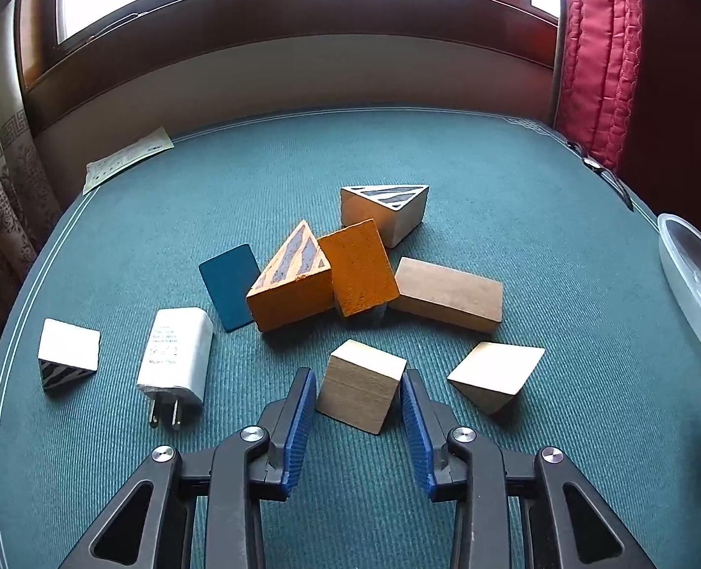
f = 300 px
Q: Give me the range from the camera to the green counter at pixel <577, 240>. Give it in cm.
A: 20.5 centimeters
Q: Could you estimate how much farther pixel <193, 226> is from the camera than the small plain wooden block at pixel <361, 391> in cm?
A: 9.6 centimeters
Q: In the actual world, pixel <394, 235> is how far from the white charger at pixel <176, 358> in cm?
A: 13.7 centimeters
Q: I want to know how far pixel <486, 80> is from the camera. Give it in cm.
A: 42.3 centimeters
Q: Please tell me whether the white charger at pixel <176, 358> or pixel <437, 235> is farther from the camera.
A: pixel <437, 235>
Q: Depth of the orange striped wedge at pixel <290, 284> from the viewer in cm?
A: 13.4 centimeters
